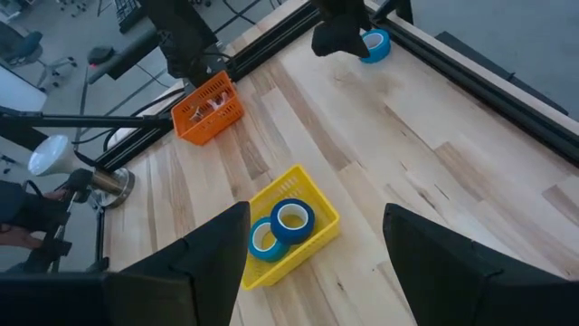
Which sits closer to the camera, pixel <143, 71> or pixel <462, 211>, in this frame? Pixel <462, 211>
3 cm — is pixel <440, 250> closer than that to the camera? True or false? False
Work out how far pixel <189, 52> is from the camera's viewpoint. About 60.9 cm
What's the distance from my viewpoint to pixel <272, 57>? About 69.4 cm
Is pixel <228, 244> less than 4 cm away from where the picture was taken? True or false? False
